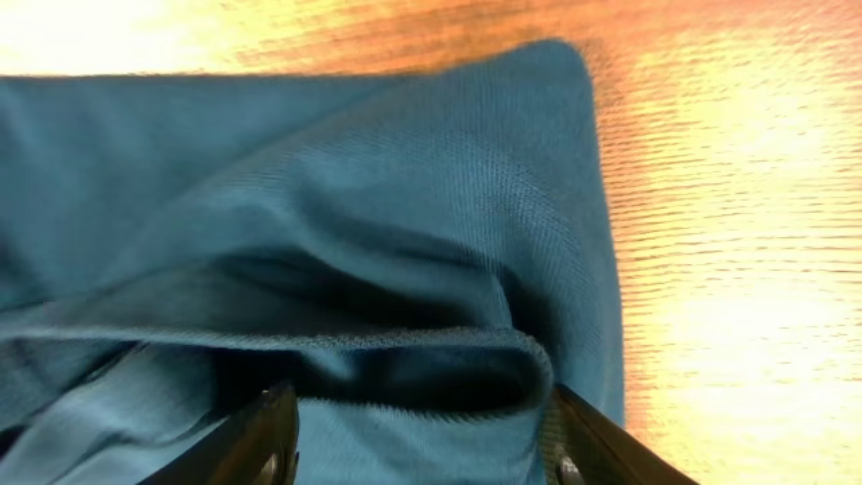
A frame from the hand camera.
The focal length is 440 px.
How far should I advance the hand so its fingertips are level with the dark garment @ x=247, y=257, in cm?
Ignoring sideways offset, the dark garment @ x=247, y=257 is ahead of the fingertips along the gripper's axis by 6.5 centimetres.
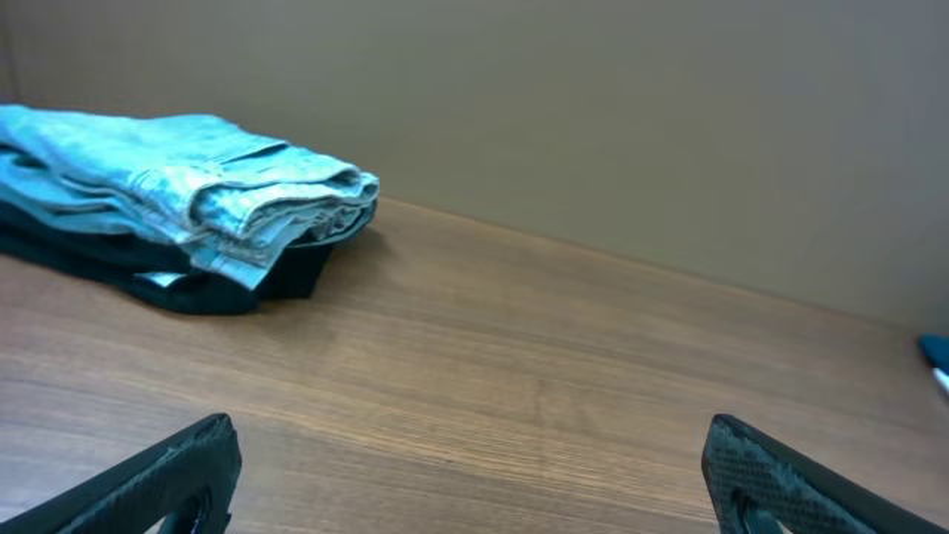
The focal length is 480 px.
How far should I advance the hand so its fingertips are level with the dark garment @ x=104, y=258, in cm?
Ignoring sideways offset, the dark garment @ x=104, y=258 is ahead of the fingertips along the gripper's axis by 23.9 centimetres.
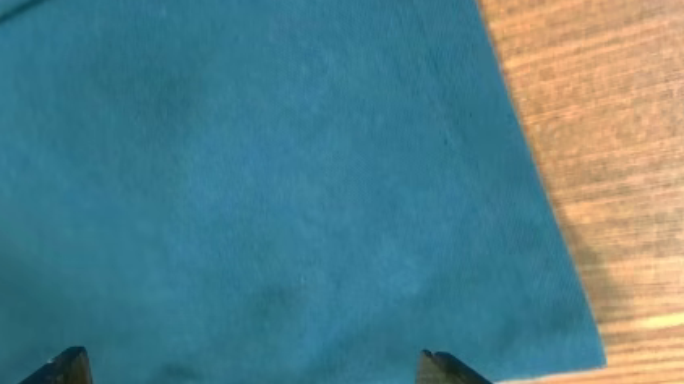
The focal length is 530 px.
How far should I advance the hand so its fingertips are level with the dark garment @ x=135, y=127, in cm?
Ignoring sideways offset, the dark garment @ x=135, y=127 is ahead of the fingertips along the gripper's axis by 12.2 centimetres.
